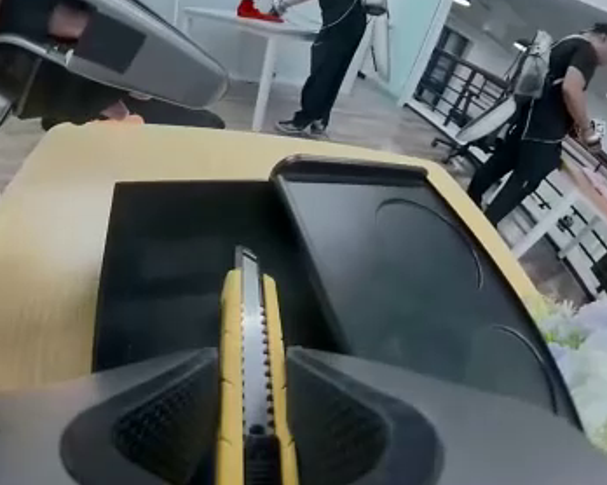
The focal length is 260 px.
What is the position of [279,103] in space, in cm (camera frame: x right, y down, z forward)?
(-20.5, -142.0, 250.4)

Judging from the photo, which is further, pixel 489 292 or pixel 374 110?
pixel 374 110

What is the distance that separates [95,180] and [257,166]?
177 millimetres

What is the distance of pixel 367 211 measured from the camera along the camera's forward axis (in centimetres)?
17.8

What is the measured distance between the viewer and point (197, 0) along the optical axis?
1.945m

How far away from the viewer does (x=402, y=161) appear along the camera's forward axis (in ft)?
1.367

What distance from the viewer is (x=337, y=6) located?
140.6 cm

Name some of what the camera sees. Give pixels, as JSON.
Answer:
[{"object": "yellow utility knife", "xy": [246, 362]}]

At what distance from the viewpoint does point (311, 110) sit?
191.6 cm

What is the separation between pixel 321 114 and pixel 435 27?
9.501 feet

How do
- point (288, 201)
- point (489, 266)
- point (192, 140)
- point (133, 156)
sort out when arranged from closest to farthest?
point (288, 201) → point (489, 266) → point (133, 156) → point (192, 140)

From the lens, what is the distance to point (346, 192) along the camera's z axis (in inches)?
7.20

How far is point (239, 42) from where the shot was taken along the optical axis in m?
2.415

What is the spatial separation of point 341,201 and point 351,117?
294.7cm

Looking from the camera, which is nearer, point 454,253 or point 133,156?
point 454,253

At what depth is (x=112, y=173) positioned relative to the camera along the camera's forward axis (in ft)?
0.703

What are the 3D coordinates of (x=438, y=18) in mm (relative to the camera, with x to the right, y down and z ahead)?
(2063, -3069, 2923)

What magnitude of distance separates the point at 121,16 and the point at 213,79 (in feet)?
0.194
